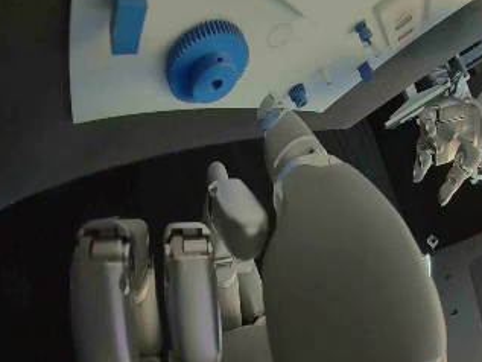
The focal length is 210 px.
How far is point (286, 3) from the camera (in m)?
0.12
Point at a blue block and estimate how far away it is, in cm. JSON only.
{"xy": [122, 29], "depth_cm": 5.7}
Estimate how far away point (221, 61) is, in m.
0.12
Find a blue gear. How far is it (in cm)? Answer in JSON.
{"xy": [206, 63], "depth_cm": 11.3}
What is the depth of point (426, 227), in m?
2.47
